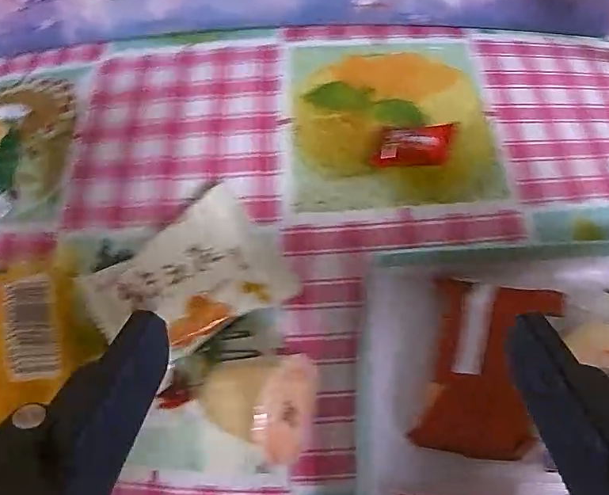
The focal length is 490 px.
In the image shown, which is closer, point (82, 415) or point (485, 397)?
point (82, 415)

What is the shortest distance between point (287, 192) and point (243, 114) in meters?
0.057

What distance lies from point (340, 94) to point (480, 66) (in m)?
0.093

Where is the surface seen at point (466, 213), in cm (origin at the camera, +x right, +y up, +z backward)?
(8.3, 1.6, -23.8)

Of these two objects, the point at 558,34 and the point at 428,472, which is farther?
the point at 558,34

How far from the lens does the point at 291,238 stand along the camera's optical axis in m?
0.239

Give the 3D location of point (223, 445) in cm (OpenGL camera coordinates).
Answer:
(-3.7, -9.0, -20.5)

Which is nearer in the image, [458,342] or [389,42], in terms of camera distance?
[458,342]

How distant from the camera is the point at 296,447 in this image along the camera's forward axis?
0.193 meters

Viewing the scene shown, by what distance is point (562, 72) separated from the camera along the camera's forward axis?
0.271 meters

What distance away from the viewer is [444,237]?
235mm

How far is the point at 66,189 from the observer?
25.6 centimetres

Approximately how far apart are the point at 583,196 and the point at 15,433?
0.272 metres

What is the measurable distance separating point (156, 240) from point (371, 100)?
0.469ft

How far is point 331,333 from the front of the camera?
222 mm

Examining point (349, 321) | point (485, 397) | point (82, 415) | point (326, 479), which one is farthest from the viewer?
point (349, 321)

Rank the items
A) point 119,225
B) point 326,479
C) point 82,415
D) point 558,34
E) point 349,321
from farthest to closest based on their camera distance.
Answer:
1. point 558,34
2. point 119,225
3. point 349,321
4. point 326,479
5. point 82,415

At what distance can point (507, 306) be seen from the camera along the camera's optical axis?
189mm

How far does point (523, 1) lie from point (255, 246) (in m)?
0.234

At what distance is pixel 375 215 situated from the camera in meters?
0.241

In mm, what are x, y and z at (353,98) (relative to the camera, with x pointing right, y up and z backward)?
(28, 85, -269)

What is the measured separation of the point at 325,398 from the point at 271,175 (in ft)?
0.383

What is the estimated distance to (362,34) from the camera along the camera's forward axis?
11.34 inches
